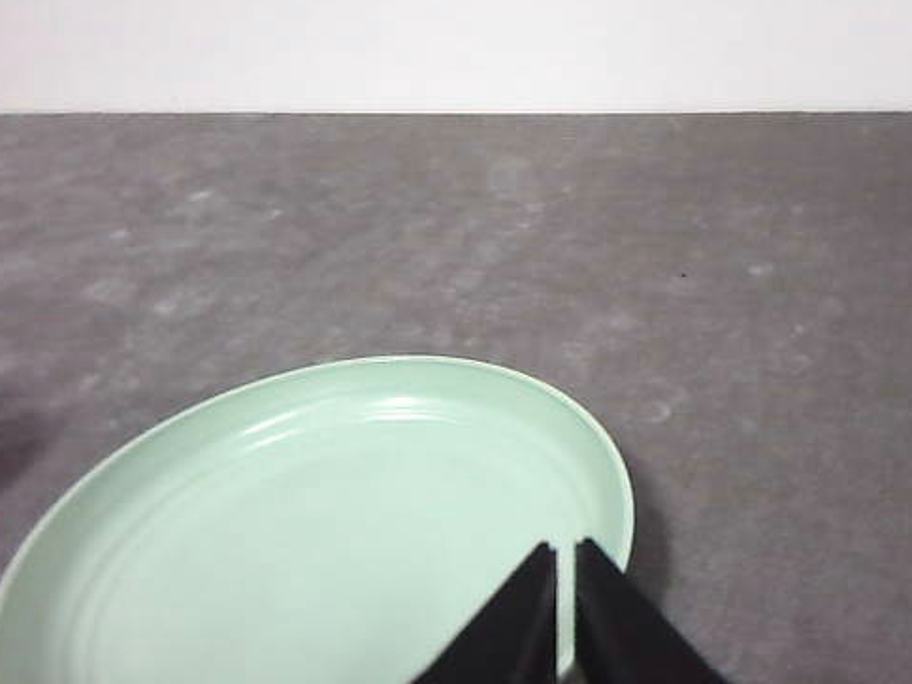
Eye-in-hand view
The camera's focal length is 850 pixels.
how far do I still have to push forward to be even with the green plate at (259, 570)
~144 mm
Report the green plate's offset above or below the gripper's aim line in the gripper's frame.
down: 100 mm
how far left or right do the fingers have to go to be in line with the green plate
left: 105 mm
